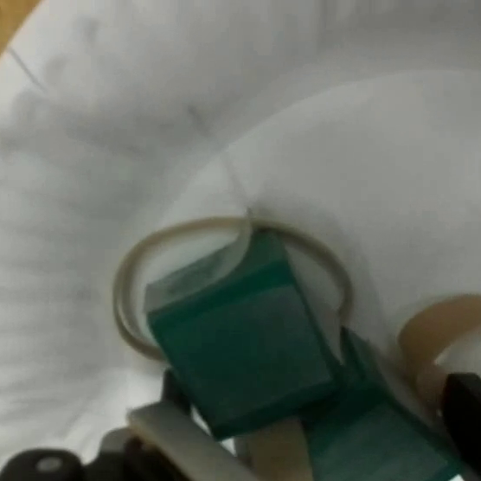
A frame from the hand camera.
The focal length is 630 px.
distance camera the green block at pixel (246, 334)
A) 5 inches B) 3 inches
A
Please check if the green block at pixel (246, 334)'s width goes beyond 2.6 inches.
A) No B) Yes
A
